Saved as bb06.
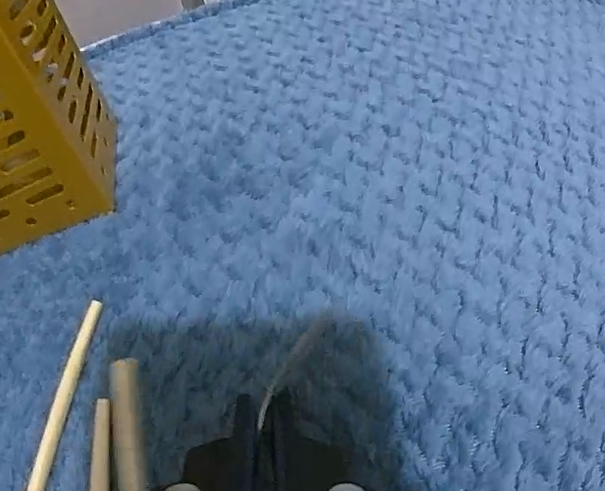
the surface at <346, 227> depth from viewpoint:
16.7 centimetres
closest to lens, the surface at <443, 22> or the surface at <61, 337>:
the surface at <61, 337>
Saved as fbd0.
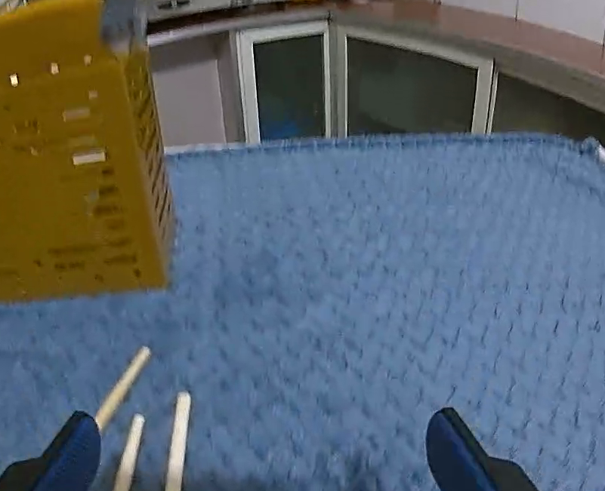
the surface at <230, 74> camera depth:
118.3 centimetres
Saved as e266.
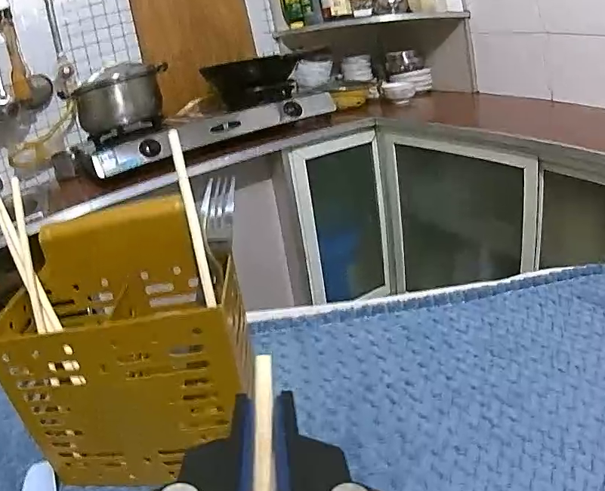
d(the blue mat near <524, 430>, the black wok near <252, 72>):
122.9 centimetres
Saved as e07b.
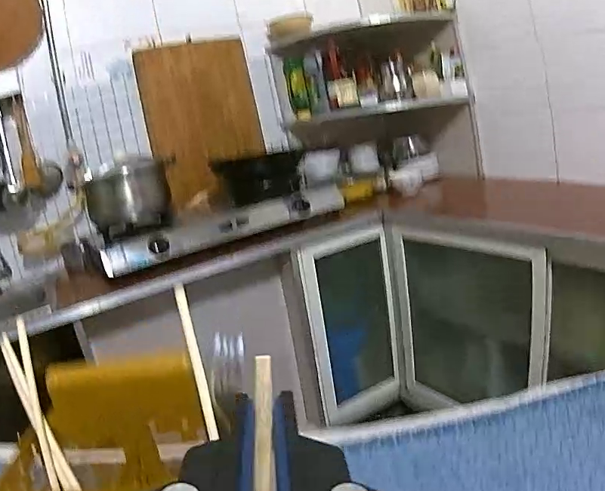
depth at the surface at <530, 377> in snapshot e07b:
101.1 centimetres
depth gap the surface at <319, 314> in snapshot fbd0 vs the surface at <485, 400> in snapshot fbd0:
4.6 centimetres
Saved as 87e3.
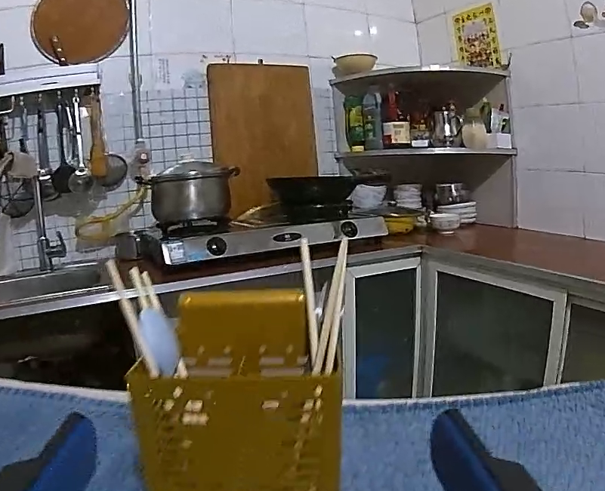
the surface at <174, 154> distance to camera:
163.2 centimetres
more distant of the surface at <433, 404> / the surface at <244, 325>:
the surface at <433, 404>
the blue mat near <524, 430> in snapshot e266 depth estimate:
26.6 centimetres
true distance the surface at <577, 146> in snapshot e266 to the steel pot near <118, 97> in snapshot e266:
109.3 centimetres
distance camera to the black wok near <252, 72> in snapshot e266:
128.5 centimetres
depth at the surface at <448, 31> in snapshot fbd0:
95.1 centimetres
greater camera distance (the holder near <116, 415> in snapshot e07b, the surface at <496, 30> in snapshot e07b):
the surface at <496, 30> in snapshot e07b
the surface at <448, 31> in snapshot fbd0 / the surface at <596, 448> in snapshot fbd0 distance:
99.9 centimetres
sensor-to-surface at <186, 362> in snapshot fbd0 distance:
20.8 centimetres
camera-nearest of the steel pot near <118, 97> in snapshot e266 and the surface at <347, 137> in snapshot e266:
the steel pot near <118, 97> in snapshot e266
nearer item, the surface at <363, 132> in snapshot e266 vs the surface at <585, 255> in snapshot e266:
the surface at <585, 255> in snapshot e266
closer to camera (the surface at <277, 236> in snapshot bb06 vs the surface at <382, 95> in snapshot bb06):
the surface at <277, 236> in snapshot bb06
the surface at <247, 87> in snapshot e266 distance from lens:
132.3 centimetres
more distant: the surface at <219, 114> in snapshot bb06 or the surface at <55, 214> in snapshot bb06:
the surface at <219, 114> in snapshot bb06
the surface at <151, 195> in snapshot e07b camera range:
119.7 centimetres
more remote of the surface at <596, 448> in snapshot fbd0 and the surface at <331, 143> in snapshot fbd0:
the surface at <331, 143> in snapshot fbd0
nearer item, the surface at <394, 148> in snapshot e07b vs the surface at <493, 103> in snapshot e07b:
the surface at <493, 103> in snapshot e07b
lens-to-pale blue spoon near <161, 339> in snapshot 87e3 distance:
34.8 centimetres
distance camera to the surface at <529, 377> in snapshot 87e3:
112.1 centimetres
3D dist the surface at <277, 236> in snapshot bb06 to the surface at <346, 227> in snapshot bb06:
2.5 centimetres
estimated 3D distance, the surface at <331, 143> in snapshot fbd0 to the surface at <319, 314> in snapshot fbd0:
21.1 centimetres
